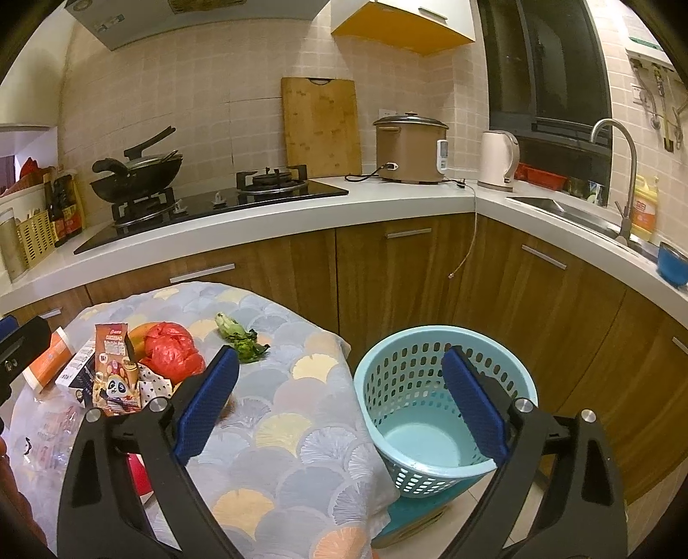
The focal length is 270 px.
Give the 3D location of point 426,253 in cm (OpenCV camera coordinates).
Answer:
(23.2, -7.5, 70.8)

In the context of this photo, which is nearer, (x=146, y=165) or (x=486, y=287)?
(x=146, y=165)

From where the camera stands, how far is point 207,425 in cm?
7.6

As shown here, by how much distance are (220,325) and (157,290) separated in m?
0.222

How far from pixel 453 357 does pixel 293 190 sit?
66.9 centimetres

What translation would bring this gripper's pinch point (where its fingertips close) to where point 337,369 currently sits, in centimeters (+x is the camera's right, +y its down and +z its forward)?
(-0.8, 6.7, 16.8)

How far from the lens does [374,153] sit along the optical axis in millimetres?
1095

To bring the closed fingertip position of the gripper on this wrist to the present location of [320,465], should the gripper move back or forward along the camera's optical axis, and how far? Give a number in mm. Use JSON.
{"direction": "forward", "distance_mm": 61}

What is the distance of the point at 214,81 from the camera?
0.703 meters

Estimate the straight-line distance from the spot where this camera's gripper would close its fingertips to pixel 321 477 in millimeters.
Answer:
142

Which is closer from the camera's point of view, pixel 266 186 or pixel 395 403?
pixel 395 403

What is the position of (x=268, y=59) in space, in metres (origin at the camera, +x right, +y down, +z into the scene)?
(-0.290, -0.863, 0.740)

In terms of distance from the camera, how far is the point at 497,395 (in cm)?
7.4

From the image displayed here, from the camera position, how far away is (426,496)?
0.993 ft

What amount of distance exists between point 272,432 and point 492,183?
104.0 centimetres

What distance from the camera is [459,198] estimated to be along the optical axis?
66.1 cm

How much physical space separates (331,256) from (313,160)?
0.554 meters

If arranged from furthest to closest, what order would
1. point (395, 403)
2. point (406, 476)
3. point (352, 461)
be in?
point (395, 403), point (406, 476), point (352, 461)

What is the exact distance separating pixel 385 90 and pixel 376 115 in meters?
0.143

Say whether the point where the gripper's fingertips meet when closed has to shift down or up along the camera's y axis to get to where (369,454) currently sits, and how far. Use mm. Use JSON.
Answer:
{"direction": "down", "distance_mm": 123}

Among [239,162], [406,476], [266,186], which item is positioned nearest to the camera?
[406,476]

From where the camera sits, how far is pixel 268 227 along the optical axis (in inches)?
19.36

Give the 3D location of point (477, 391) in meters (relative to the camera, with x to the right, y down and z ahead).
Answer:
(0.048, 0.040, 0.079)

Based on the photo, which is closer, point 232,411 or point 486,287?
point 232,411

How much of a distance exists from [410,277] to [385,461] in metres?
0.536

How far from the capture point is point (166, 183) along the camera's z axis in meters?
0.589

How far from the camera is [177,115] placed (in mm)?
703
